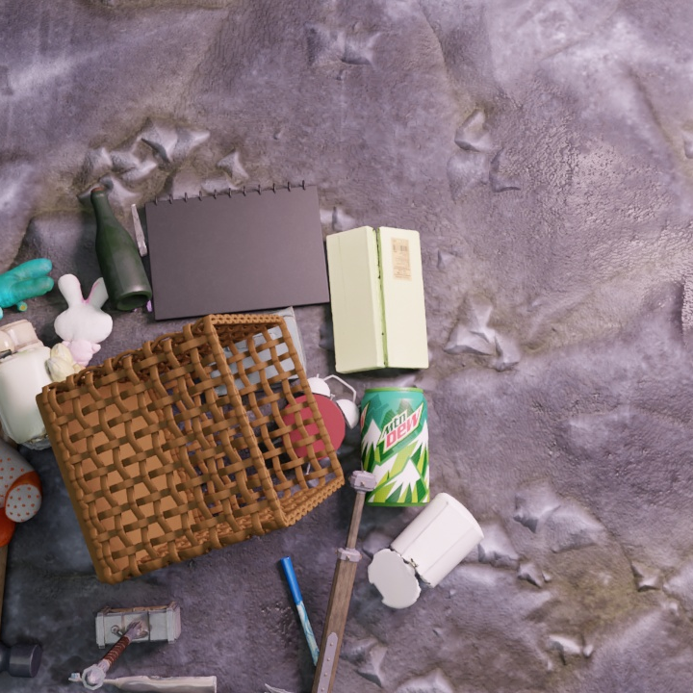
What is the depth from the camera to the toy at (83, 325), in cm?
115.5
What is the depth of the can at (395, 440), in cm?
110.3
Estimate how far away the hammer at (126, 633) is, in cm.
96.2
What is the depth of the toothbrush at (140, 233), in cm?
109.6
